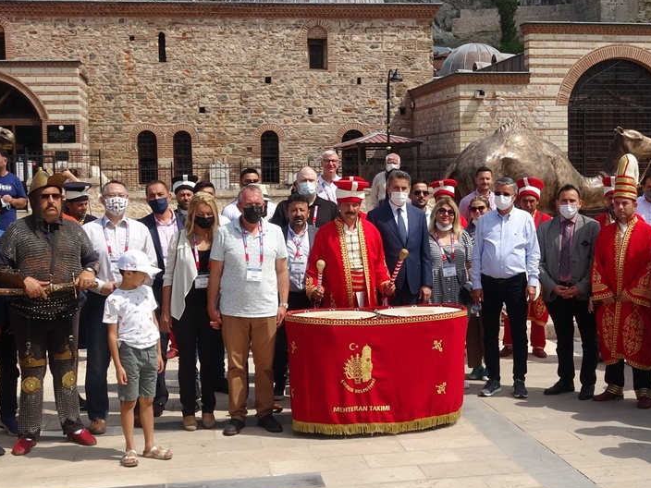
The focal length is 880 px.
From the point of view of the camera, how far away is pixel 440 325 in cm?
656

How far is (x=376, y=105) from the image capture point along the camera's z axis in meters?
29.1

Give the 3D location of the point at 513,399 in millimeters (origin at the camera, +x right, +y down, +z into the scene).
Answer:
(1628, 1348, 7526)

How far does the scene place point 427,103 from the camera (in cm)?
2713

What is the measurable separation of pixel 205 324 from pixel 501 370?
138 inches

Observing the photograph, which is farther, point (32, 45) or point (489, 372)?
point (32, 45)

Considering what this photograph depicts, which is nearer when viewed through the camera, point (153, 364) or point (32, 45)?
point (153, 364)

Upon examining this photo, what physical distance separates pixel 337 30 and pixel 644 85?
9904 millimetres

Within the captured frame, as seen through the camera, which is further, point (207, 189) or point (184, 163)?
point (184, 163)

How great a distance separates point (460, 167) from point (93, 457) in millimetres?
8845

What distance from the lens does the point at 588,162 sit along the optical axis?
24943 mm

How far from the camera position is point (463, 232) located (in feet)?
26.6

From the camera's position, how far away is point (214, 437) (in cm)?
662

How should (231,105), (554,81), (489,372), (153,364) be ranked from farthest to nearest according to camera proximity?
(231,105), (554,81), (489,372), (153,364)

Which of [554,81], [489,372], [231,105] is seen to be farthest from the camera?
[231,105]

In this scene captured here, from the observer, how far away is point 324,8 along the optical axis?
93.5ft

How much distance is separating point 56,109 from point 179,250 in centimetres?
2172

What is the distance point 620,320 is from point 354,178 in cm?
248

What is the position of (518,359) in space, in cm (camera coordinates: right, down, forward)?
(169, 101, 761)

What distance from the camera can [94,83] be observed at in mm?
28505

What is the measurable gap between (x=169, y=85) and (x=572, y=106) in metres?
12.9

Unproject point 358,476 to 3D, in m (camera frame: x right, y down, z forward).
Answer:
(0.21, 1.47, 5.55)

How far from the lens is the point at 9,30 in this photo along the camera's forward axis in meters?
28.1
